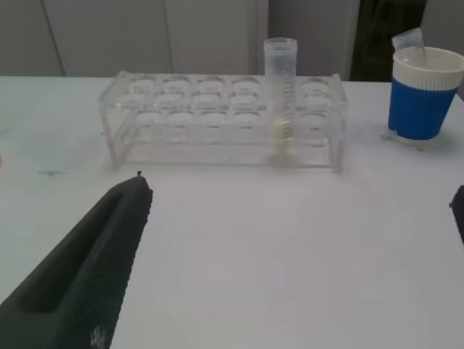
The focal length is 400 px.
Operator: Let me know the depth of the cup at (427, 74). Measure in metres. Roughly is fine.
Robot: 0.40
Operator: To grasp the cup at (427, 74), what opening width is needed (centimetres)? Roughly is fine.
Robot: 6
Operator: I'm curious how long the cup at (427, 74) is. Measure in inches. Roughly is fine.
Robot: 4
